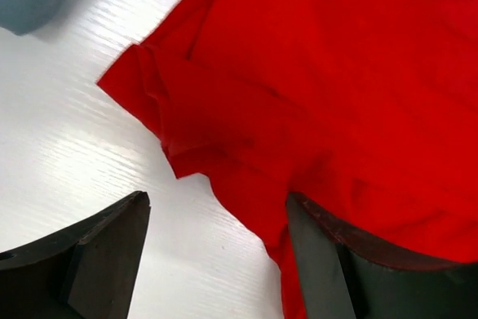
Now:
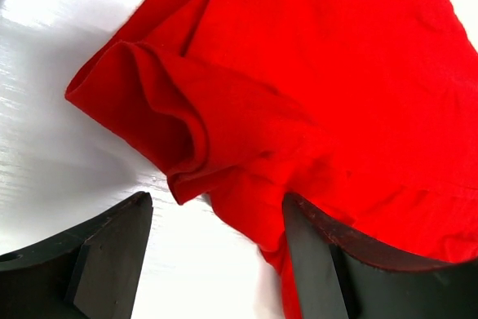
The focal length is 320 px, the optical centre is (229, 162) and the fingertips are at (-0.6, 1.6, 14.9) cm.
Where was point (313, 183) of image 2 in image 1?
[315, 186]
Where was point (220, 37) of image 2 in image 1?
[220, 42]
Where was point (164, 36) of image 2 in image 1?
[173, 43]
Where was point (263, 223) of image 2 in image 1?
[266, 219]
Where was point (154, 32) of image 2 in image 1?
[165, 39]
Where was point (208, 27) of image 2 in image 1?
[207, 32]
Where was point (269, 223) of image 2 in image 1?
[272, 219]
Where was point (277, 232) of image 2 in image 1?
[278, 228]
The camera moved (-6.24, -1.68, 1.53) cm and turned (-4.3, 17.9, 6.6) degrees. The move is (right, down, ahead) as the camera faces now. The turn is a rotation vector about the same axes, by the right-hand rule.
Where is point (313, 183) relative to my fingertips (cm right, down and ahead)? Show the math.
In image 1: (315, 186)
Lens distortion: small
With the camera's turn undone = (315, 186) rotated by (4.3, -17.9, -6.6) degrees = (214, 157)
Shift in x = 214 - 313 = -99 px
Pixels from centre = 214 - 229 = -15 px
Depth = (focal length · move right - pixels from centre · move ahead) / shift = (320 · (-6.24) - (-15) · 1.53) / (-99) = (-1996.8 - (-22.95)) / (-99) = -1973.85 / (-99) = 19.9 cm
Right of the camera = (x - centre x) · depth / focal length = (313 - 229) · 19.9 / 320 = 5.2 cm
Down from the camera = (y - centre y) · depth / focal length = (183 - 162) · 19.9 / 320 = 1.3 cm
Offset = (right, down, depth) - fingertips = (5.2, 1.3, 19.9) - (-0.6, 1.6, 14.9) = (5.8, -0.3, 5.0) cm
Between the fingers? no
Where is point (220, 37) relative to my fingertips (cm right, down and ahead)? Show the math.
In image 1: (220, 42)
Lens distortion: small
With the camera's turn undone = (220, 42) rotated by (4.3, -17.9, -6.6) degrees = (96, 12)
Shift in x = 96 - 220 = -124 px
Pixels from centre = 96 - 229 = -133 px
Depth = (focal length · move right - pixels from centre · move ahead) / shift = (320 · (-6.24) - (-133) · 1.53) / (-124) = (-1996.8 - (-203.49)) / (-124) = -1793.31 / (-124) = 14.5 cm
Right of the camera = (x - centre x) · depth / focal length = (220 - 229) · 14.5 / 320 = -0.4 cm
Down from the camera = (y - centre y) · depth / focal length = (37 - 162) · 14.5 / 320 = -5.7 cm
Offset = (right, down, depth) - fingertips = (-0.4, -5.7, 14.5) - (-0.6, 1.6, 14.9) = (0.2, -7.3, -0.4) cm
Between the fingers? no
